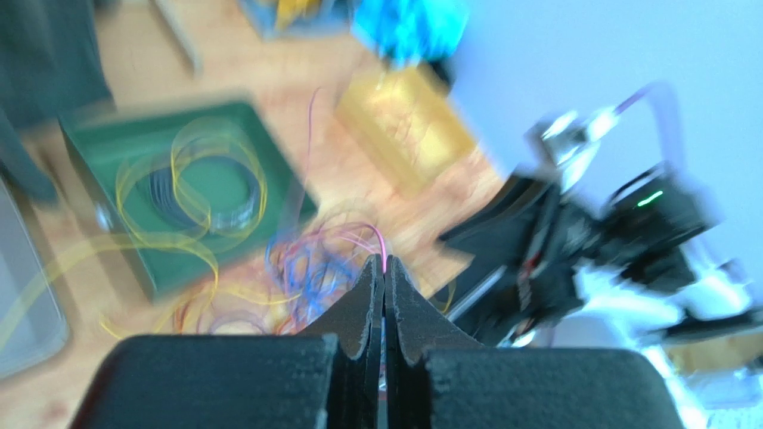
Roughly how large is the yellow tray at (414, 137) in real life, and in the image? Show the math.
Physical size ≈ 21.1 cm
Opposite edges: (370, 76), (442, 171)
Size in pixels = √((442 − 370)² + (171 − 76)²) = 119 px
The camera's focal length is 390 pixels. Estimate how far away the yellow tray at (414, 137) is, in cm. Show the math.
Distance from the camera = focal length × physical size ÷ size in pixels = 390 × 21.1 ÷ 119 = 69.2 cm
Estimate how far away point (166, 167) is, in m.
0.453
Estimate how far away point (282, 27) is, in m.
0.647
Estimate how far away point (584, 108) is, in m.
0.715
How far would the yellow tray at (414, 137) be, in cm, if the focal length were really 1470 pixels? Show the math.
Distance from the camera = focal length × physical size ÷ size in pixels = 1470 × 21.1 ÷ 119 = 260.6 cm
